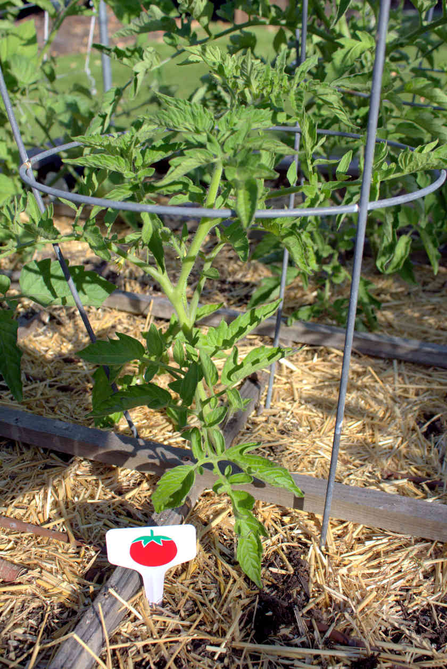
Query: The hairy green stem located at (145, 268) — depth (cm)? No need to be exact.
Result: 64cm
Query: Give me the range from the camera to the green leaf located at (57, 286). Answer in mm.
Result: 719mm
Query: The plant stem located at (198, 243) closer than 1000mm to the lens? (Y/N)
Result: Y
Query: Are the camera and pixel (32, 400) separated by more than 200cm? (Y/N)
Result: N
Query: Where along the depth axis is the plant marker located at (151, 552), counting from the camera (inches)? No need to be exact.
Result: 25in
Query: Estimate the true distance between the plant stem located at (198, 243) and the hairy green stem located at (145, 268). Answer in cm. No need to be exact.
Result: 5cm
